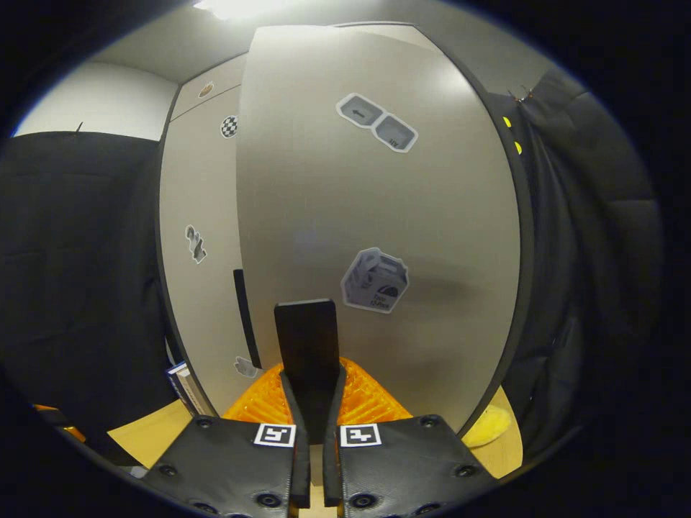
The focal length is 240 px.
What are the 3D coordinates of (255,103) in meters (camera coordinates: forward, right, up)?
(0.115, -0.056, 0.121)

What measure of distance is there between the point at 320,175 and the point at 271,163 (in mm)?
32

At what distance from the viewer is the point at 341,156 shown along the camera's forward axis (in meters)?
0.124

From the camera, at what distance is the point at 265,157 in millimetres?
123

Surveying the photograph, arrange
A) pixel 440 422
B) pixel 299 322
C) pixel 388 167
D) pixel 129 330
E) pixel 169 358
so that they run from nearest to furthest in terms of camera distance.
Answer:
pixel 440 422, pixel 299 322, pixel 388 167, pixel 129 330, pixel 169 358

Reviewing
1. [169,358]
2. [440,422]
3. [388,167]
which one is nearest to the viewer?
[440,422]

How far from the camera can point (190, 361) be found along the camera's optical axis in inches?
15.56

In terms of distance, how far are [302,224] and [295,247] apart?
16 millimetres

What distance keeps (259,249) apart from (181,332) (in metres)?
0.417

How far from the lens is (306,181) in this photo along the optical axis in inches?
4.96

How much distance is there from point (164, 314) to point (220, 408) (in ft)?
2.592

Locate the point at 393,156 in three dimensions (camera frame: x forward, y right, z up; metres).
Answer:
(0.125, 0.030, 0.070)

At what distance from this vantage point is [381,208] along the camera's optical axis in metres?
0.130

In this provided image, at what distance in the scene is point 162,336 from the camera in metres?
0.863

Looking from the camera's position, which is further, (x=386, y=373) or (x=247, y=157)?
(x=386, y=373)

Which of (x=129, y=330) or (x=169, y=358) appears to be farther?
(x=169, y=358)

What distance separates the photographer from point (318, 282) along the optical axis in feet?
0.443

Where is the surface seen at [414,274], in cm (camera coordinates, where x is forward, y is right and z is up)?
(13.7, 4.2, -1.0)

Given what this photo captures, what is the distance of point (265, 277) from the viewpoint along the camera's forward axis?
132 mm

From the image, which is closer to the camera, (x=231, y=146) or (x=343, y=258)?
(x=343, y=258)

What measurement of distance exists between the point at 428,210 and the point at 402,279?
1.96 inches

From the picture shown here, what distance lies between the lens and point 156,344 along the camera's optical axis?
84.3 cm

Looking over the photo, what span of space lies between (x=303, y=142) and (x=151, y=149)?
1556 mm
